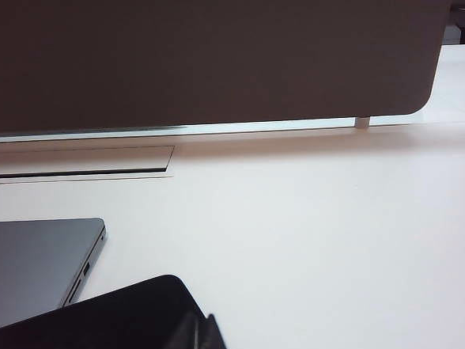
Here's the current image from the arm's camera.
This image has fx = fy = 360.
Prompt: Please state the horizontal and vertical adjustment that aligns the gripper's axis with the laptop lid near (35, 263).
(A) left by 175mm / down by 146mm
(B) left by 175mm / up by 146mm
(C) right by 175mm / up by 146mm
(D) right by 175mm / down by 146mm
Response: (A) left by 175mm / down by 146mm

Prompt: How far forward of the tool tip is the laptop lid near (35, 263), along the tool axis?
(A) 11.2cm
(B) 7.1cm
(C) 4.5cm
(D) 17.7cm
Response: (D) 17.7cm

